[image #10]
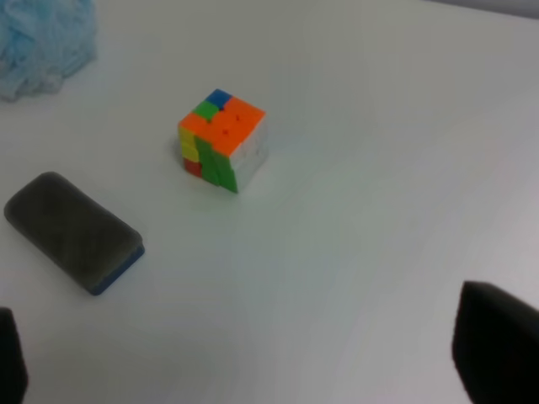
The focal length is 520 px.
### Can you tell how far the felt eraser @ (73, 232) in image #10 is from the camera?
Approximately 0.415m.

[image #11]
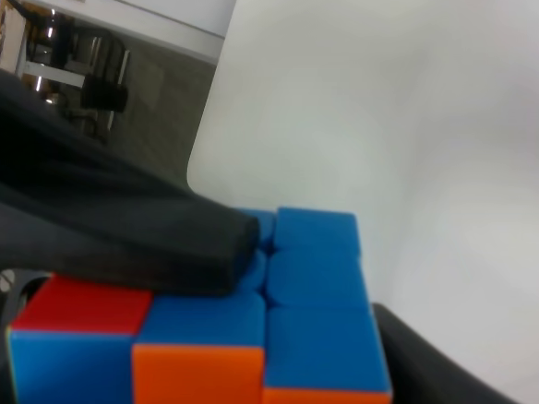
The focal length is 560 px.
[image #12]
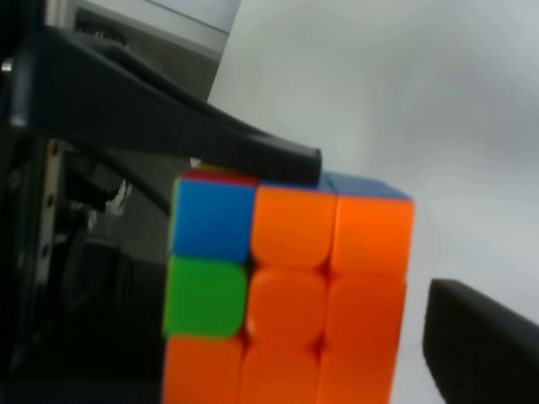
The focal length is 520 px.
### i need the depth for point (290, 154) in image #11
It's about 0.554m away.

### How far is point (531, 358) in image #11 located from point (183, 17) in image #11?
About 0.915m, straight-line.

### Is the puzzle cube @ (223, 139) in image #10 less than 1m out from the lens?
Yep.

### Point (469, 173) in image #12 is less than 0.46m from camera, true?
Yep.

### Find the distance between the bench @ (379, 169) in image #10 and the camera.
Roughly 0.471m.

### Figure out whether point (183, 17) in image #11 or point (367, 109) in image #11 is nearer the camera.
Point (367, 109) in image #11, by the look of it.

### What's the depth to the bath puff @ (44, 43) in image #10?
Around 0.496m.

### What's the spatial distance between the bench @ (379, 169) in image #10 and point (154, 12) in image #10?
It's about 0.327m.

